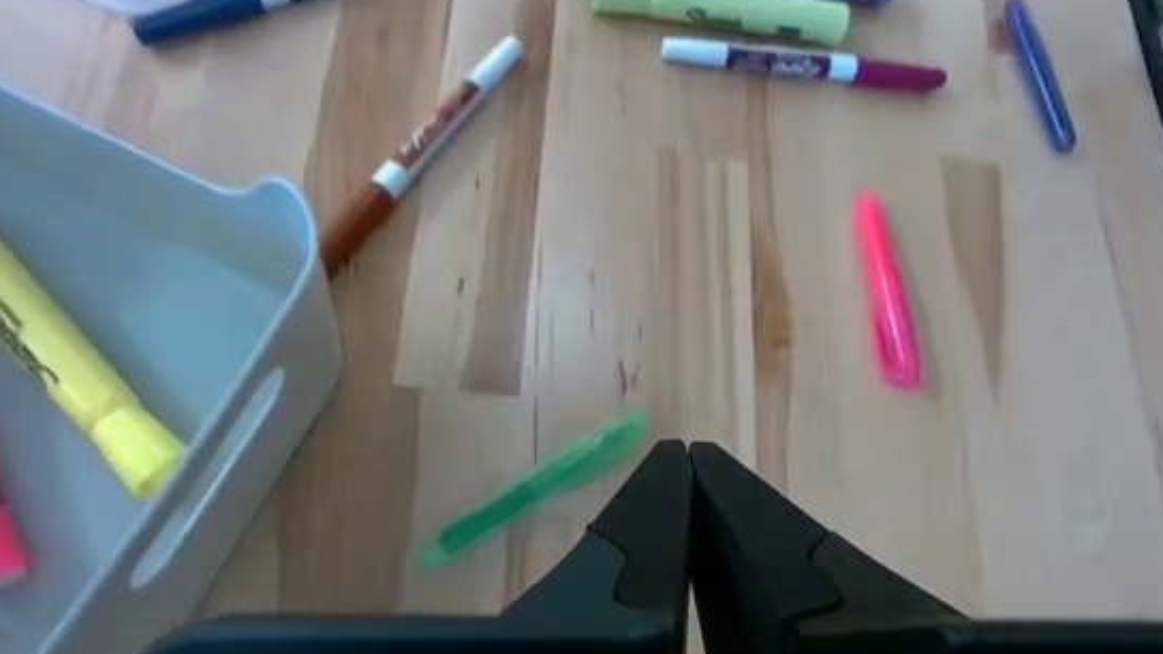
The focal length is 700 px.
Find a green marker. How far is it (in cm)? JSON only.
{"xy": [533, 492], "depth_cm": 23.3}
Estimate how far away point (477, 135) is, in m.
0.278
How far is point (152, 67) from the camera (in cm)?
26.1
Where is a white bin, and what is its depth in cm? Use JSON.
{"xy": [159, 375], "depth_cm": 22.4}
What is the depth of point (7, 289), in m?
0.207
